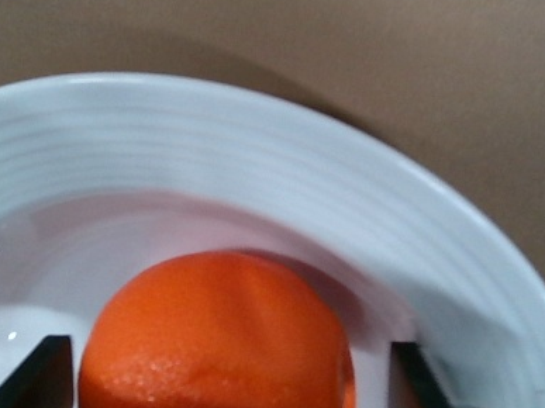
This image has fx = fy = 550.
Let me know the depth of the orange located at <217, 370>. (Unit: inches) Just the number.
4.7
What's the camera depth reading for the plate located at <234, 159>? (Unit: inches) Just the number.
4.9
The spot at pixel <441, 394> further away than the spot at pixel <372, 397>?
no
